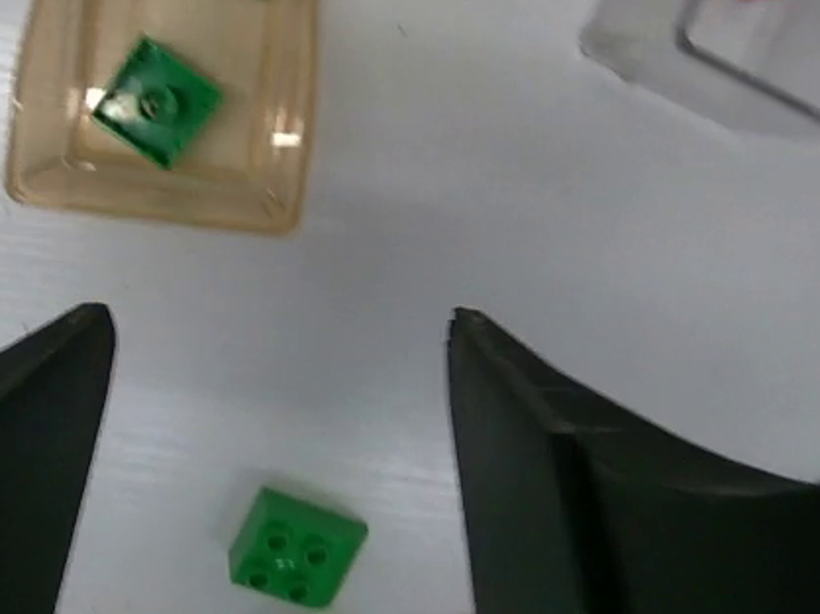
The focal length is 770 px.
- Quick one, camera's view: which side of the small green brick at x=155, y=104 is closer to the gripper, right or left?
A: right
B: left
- A: right
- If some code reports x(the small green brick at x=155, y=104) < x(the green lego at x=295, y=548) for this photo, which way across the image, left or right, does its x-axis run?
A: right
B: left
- A: right
